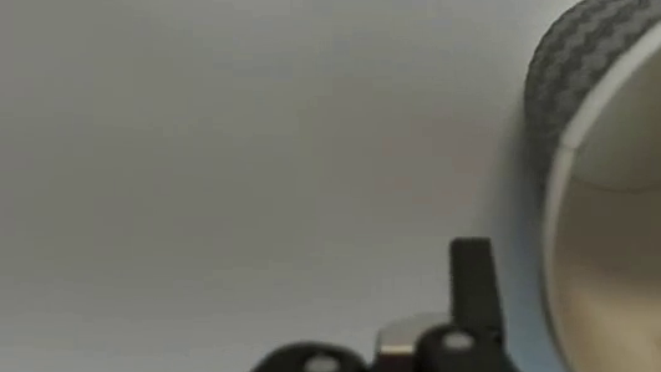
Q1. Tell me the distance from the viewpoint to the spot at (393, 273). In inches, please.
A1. Around 11.3 inches

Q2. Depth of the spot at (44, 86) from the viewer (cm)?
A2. Around 27.8 centimetres

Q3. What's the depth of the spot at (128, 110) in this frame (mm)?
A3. Around 278 millimetres

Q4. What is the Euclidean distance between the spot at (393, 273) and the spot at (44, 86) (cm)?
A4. Around 11.7 centimetres

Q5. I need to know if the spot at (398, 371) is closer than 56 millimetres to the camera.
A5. No

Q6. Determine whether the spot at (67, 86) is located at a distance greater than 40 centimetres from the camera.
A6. No

